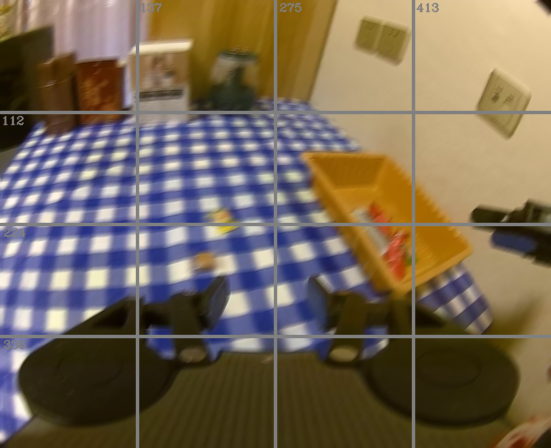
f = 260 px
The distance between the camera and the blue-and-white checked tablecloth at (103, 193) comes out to 35.7 cm.
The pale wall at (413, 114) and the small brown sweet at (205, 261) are 49.2 cm apart.
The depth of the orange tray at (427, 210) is 39.6 cm.
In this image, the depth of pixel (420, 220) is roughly 40.9 cm.
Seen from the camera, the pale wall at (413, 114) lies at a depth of 44.8 cm.
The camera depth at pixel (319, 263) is 34.0 cm.
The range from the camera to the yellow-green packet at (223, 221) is 35.3 cm.
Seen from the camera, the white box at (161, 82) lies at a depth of 46.7 cm.
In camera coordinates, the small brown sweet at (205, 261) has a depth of 30.1 cm.
